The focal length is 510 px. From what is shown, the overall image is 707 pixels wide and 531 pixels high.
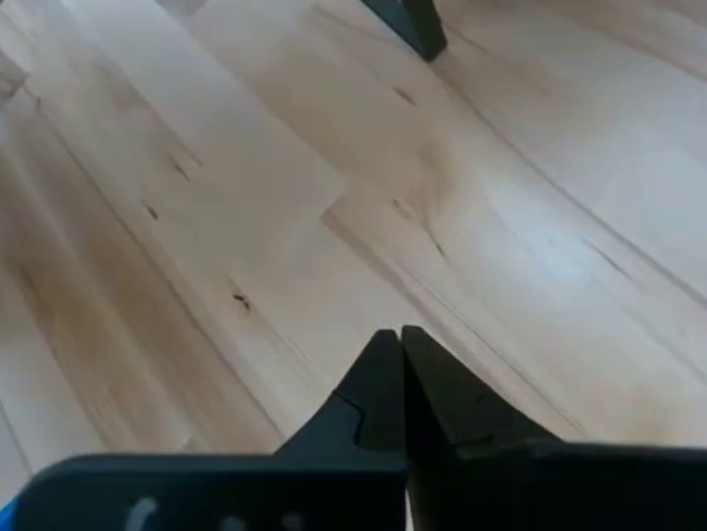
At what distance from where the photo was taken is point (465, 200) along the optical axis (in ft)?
0.70

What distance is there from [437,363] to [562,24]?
189 millimetres

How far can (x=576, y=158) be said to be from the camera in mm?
200

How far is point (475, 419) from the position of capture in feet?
0.21

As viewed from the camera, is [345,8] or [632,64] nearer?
[632,64]

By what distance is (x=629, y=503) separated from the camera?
0.110 ft

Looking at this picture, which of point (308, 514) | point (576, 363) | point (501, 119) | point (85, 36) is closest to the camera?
point (308, 514)

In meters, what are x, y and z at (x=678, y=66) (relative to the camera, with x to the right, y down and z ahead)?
(0.124, -0.076, 0.194)

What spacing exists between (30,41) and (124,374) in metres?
0.25

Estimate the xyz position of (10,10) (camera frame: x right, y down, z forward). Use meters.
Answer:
(-0.249, -0.185, 0.355)

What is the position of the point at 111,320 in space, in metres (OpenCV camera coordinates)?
(-0.129, 0.030, 0.264)

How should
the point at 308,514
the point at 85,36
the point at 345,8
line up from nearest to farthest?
the point at 308,514
the point at 345,8
the point at 85,36

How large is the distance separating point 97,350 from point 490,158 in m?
0.22

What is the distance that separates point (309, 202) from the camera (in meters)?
0.24

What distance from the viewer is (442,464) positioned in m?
0.07

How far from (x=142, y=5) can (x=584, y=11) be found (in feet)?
0.83

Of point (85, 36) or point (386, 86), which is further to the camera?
point (85, 36)

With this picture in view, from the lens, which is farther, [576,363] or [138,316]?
[138,316]

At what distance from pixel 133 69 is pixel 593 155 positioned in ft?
0.85

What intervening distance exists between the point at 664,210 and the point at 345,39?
6.38 inches

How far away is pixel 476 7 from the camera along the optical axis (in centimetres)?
22.9

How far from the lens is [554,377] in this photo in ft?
0.61

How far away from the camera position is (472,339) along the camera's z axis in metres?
0.20
